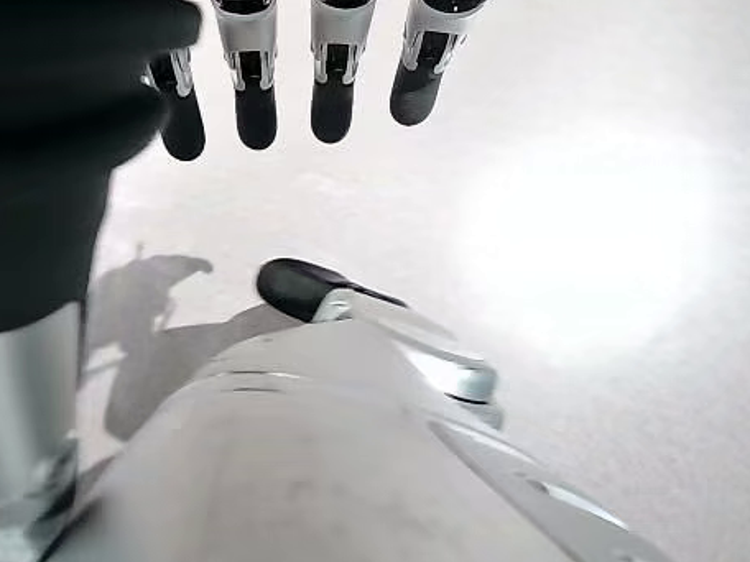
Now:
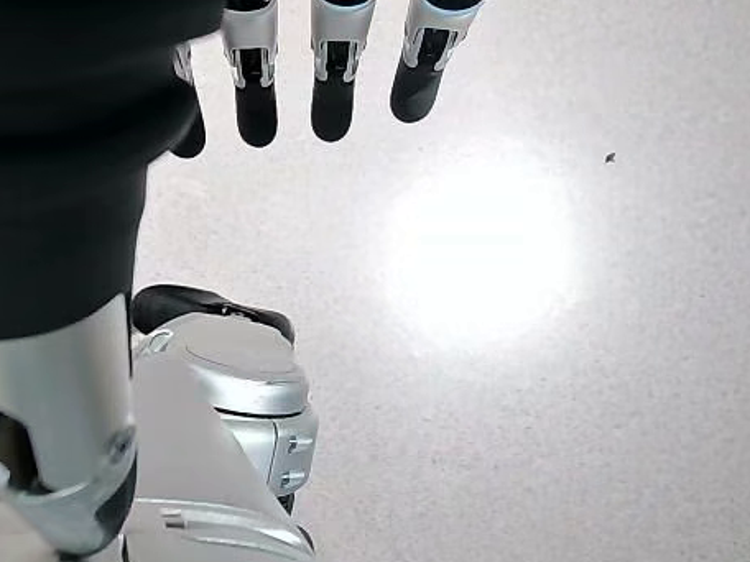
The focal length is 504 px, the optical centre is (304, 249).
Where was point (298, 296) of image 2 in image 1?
[429, 291]
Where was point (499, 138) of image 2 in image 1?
[679, 147]
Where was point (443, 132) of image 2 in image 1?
[614, 134]
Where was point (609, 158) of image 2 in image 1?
out of view
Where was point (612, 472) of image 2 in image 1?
[749, 523]
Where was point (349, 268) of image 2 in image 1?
[487, 269]
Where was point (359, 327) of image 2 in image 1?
[489, 331]
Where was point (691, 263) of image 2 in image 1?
out of view
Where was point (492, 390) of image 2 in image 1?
[627, 417]
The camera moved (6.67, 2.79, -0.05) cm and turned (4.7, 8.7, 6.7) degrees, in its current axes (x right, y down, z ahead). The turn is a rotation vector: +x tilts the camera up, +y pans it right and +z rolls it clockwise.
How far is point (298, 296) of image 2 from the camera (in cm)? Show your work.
In image 1: (429, 291)
Lens distortion: small
Without the rotation = (429, 291) rotated by (-4.7, -8.7, -6.7) degrees = (357, 321)
Disparity in x = 357 - 298 = 59 px
Pixels from centre = 357 - 304 = 53 px
Depth = (focal length · move right - pixels from centre · move ahead) / disparity = (504 · 6.67 - 53 · (-0.05)) / 59 = (3361.68 - (-2.65)) / 59 = 3364.33 / 59 = 57.0 cm
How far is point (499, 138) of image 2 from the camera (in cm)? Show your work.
In image 1: (679, 147)
Lens distortion: small
Without the rotation = (679, 147) rotated by (-4.7, -8.7, -6.7) degrees = (557, 162)
Disparity in x = 557 - 499 = 58 px
Pixels from centre = 557 - 304 = 253 px
Depth = (focal length · move right - pixels from centre · move ahead) / disparity = (504 · 6.67 - 253 · (-0.05)) / 58 = (3361.68 - (-12.65)) / 58 = 3374.33 / 58 = 58.2 cm
